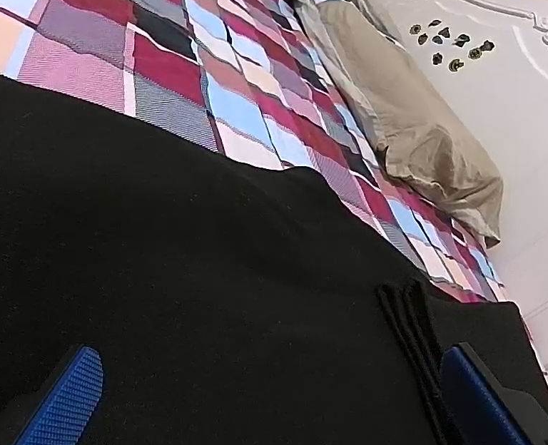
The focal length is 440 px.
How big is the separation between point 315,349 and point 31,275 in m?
0.130

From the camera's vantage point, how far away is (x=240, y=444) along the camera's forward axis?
134 mm

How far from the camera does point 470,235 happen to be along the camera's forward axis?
74.7 centimetres

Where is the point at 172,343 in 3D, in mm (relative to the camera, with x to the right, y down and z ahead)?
(-34, 40, 138)

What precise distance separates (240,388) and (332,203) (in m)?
0.165

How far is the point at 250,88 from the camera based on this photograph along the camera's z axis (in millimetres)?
405

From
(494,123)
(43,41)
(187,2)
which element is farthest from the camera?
(494,123)

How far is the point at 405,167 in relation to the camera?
1.889 feet

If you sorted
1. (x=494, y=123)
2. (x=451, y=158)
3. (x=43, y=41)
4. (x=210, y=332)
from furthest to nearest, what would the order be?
(x=494, y=123) > (x=451, y=158) > (x=43, y=41) > (x=210, y=332)

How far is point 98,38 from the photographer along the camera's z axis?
24.3cm

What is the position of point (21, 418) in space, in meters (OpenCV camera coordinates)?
(-0.048, 0.037, 0.067)

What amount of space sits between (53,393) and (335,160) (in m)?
0.402

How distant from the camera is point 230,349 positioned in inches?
6.18

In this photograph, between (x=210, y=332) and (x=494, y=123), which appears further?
(x=494, y=123)

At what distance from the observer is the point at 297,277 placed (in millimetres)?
219

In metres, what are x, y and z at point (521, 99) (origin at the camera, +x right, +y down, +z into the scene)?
(0.557, -0.278, 0.845)

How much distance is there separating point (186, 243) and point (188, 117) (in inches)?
4.83

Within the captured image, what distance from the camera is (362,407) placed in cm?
19.3

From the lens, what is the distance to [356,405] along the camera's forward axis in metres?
0.190

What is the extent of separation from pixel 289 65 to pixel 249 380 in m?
0.483

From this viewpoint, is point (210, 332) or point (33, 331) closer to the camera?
point (33, 331)

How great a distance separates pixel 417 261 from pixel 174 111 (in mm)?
295

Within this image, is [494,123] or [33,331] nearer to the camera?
[33,331]
